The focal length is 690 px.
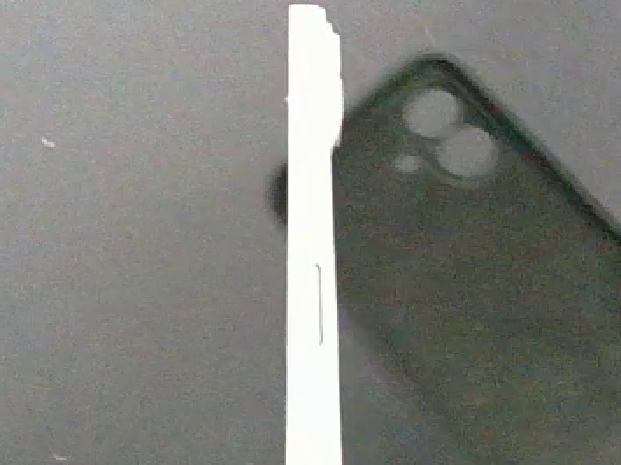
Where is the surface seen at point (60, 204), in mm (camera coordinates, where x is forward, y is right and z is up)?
(337, -122, 13)

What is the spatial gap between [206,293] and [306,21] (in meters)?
0.164

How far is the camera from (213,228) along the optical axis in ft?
1.075

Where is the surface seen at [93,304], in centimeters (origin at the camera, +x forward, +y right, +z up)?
(30.0, -9.5, -3.2)

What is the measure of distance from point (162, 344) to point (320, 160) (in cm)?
17.6

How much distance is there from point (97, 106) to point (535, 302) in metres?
0.280

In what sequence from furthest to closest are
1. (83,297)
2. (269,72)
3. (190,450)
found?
(269,72)
(83,297)
(190,450)

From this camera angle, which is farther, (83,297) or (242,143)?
(242,143)

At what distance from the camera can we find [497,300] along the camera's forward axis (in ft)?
0.629

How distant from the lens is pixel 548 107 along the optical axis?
385 mm

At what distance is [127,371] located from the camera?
278 mm

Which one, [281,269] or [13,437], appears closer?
[13,437]

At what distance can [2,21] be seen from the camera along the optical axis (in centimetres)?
43.5

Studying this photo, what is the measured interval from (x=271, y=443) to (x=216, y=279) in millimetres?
82

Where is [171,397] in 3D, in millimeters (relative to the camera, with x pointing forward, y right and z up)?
(271, -56, -66)

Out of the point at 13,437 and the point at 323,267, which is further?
the point at 13,437

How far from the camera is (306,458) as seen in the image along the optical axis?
95mm

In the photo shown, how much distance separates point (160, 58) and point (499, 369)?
299 millimetres

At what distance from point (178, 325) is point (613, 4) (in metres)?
0.348

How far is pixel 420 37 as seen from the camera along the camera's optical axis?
0.424 metres

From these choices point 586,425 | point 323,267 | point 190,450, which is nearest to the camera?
point 323,267

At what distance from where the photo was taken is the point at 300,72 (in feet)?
0.501

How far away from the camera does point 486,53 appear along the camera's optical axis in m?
0.416
